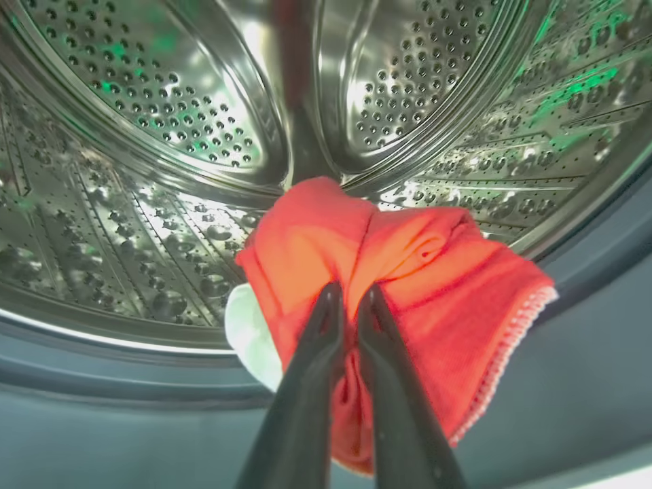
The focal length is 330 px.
Q1. Could you estimate how much farther pixel (166, 414) is from the camera than pixel (59, 442)?
A1. 2.8 cm

Q2. How far into the scene is pixel (155, 381), counting from the camera?
A2. 18.8 cm

Q3. pixel (128, 374) or pixel (3, 373) nearer to camera
A3. pixel (3, 373)

Q4. how much further back is pixel (62, 329) compared to pixel (36, 378)
A4. 2.6 cm

Q5. Give the 3D distance separating pixel (36, 378) and pixel (155, 381).
A5. 5.3 cm

